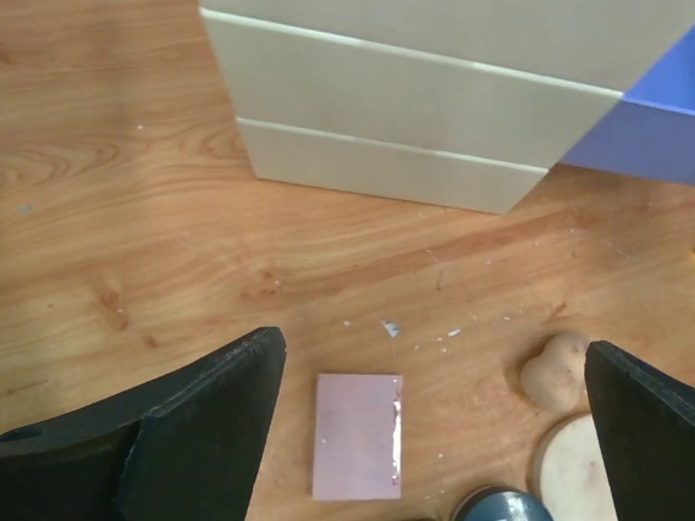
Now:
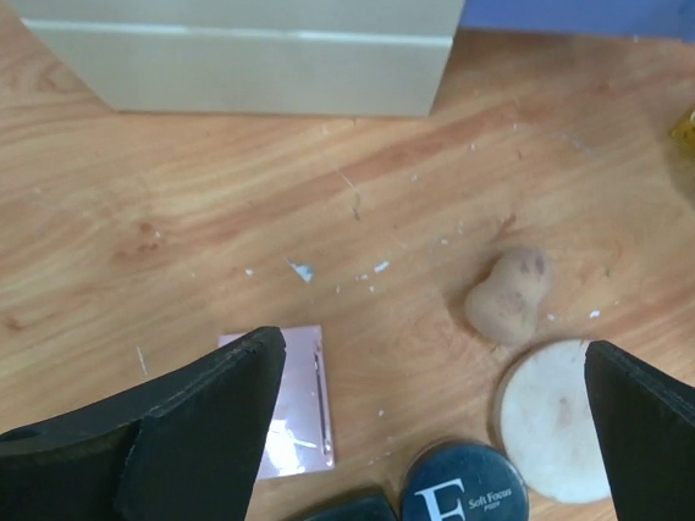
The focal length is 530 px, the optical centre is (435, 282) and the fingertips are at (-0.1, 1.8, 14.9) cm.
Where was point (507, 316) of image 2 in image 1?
[558, 387]
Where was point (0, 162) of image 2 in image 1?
[160, 208]
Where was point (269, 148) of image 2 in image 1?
[375, 223]
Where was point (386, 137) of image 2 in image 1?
[469, 226]
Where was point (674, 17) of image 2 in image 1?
out of view
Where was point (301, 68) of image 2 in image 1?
[423, 171]
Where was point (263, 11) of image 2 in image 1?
[417, 136]
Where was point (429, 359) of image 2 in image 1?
[485, 415]
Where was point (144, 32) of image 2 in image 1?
[321, 136]
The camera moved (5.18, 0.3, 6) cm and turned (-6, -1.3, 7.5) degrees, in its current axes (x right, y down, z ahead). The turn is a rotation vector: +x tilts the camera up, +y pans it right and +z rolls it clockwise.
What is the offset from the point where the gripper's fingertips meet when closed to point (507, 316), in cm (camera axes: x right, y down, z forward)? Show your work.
Same point in image 1: (558, 387)
Lens distortion: small
Without the rotation = (558, 387) rotated by (6, 1.3, -7.5) degrees = (578, 313)
Parallax in x = 578 - 507 = 71 px
Pixels from centre = 578 - 435 = 143 px
Depth = (focal length × move right - pixels from centre × move ahead) / parallax = (530 × 5.18 - 143 × 6) / 71 = (2745.4 - 858) / 71 = 1887.4 / 71 = 26.6 cm
Right of the camera = (x - centre x) × depth / focal length = (507 - 435) × 26.6 / 530 = 3.6 cm
Down from the camera = (y - centre y) × depth / focal length = (316 - 282) × 26.6 / 530 = 1.7 cm
From the fingertips = (right, down, depth) - fingertips = (3.6, 1.7, 26.6) - (-0.1, 1.8, 14.9) = (3.7, -0.1, 11.7) cm
Would closing now pinch that exact spot? no
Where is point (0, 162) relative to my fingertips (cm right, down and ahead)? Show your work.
Same point in image 1: (160, 208)
Lens distortion: small
Without the rotation = (160, 208) rotated by (6, 1.3, -7.5) degrees = (160, 188)
Parallax in x = 160 - 0 = 160 px
Pixels from centre = 160 - 435 = -275 px
Depth = (focal length × move right - pixels from centre × move ahead) / parallax = (530 × 5.18 - (-275) × 6) / 160 = (2745.4 - (-1650)) / 160 = 4395.4 / 160 = 27.5 cm
Right of the camera ≈ -23.0 cm
Down from the camera ≈ -6.3 cm
From the fingertips = (right, down, depth) - fingertips = (-23.0, -6.3, 27.5) - (-0.1, 1.8, 14.9) = (-22.9, -8.1, 12.6) cm
Would closing now pinch that exact spot? no
